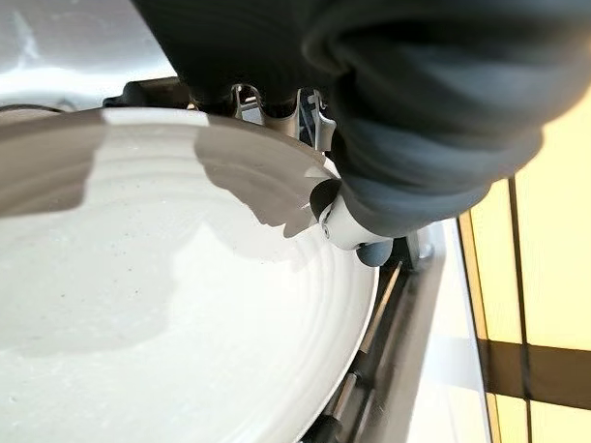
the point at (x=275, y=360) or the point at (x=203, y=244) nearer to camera From the camera's viewpoint, the closer of the point at (x=275, y=360) and the point at (x=203, y=244) is the point at (x=203, y=244).
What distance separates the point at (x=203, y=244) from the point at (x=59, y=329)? The straight-line distance between the point at (x=203, y=244) and the point at (x=59, y=329) is 6.5cm.
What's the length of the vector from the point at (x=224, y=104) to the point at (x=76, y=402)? Straight-line distance, the point at (x=224, y=104) to the point at (x=76, y=402): 14.1cm.
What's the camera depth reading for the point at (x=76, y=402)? The point at (x=76, y=402) appears at a camera distance of 13.0cm.
